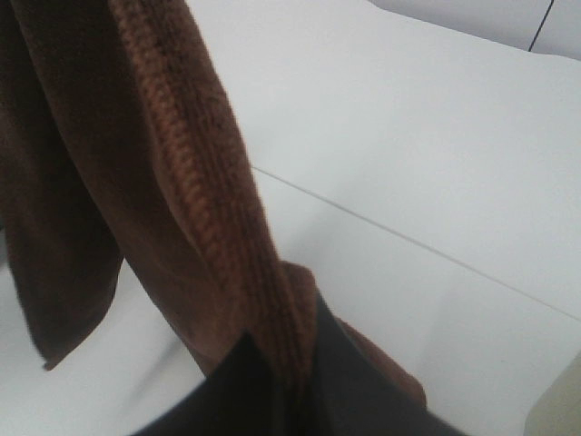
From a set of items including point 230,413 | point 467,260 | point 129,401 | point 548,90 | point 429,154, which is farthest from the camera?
point 548,90

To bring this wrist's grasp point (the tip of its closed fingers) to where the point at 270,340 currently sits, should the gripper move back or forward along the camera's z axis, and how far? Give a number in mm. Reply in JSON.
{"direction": "back", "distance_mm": 32}

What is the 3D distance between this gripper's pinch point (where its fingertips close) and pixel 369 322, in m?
0.240

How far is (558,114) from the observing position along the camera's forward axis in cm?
54.3

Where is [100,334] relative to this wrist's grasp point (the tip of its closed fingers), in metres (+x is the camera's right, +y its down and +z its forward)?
(-0.133, 0.061, 0.200)

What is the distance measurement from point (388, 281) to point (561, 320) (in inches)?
5.37

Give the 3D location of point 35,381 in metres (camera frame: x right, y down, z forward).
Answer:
(-0.165, 0.116, 0.297)

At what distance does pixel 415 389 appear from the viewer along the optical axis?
1.021 feet

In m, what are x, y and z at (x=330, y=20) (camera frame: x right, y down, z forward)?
(0.057, -0.257, 0.646)

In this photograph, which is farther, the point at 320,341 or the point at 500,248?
the point at 500,248

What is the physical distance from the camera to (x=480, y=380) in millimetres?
325

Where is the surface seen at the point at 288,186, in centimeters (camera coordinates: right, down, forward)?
(-0.2, -1.5, 42.8)

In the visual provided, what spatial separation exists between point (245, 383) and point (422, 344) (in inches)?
11.59

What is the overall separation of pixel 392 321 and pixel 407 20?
19.08 inches

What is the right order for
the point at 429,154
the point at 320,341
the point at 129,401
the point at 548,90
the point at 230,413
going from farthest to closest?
the point at 548,90
the point at 429,154
the point at 129,401
the point at 320,341
the point at 230,413

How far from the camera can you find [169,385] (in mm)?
302

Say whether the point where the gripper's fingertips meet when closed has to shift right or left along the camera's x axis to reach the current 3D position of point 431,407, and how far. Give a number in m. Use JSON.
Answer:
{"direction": "right", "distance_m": 0.095}

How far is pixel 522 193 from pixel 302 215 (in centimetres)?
22.2

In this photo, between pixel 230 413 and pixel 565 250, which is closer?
pixel 230 413

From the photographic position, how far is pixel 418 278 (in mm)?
376

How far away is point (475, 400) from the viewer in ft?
1.035

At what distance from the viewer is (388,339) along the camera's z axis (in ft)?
1.109

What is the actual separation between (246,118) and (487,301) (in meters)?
0.292

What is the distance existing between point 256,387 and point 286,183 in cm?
36.2

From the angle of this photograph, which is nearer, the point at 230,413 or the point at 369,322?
the point at 230,413

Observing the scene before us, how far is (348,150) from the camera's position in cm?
47.0

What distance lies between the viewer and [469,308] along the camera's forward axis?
36.2 centimetres
